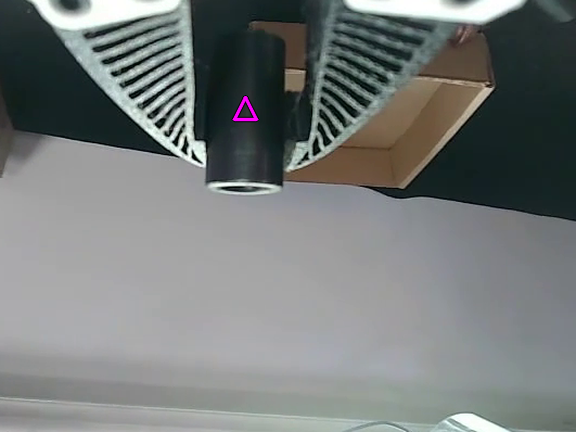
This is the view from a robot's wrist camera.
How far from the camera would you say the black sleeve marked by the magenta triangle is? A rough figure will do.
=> 5 inches
